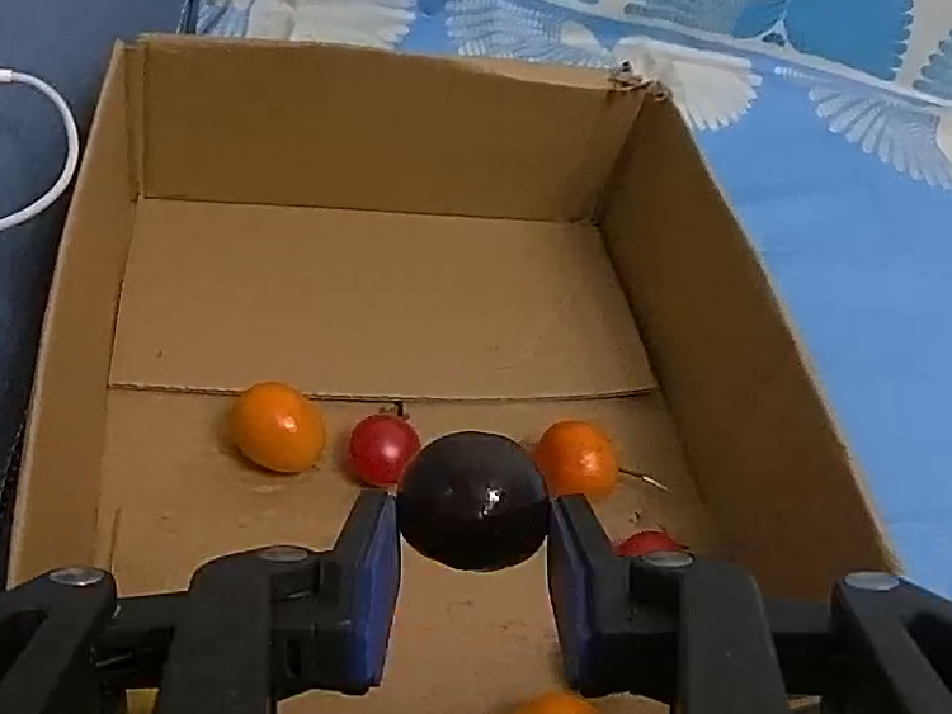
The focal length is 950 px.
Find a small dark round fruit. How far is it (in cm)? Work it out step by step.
Pixel: (471, 495)
Endpoints: (472, 431), (472, 570)
Apparent size = 570 - 431 = 139 px
True size ≈ 2.2 cm
Depth = focal length * true size / apparent size = 950 * 2.2 / 139 = 15.0 cm
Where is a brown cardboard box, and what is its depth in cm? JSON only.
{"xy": [513, 249], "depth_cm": 52.1}
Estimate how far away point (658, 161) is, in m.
0.485
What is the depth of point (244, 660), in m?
0.080
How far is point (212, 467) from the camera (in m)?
0.384
